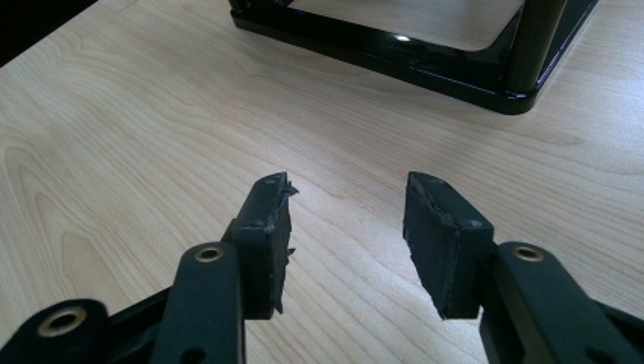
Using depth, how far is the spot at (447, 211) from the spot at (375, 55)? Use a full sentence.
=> In the real scene, the spot at (447, 211) and the spot at (375, 55) are separated by 18 centimetres, point to point.
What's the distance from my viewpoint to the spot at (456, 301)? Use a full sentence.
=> In camera coordinates, the spot at (456, 301) has a depth of 8 centimetres.
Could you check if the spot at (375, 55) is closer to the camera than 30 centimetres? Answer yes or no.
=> Yes.
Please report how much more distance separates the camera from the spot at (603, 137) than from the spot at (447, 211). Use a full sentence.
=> Behind the spot at (447, 211), at a greater camera distance, sits the spot at (603, 137), by 9 centimetres.
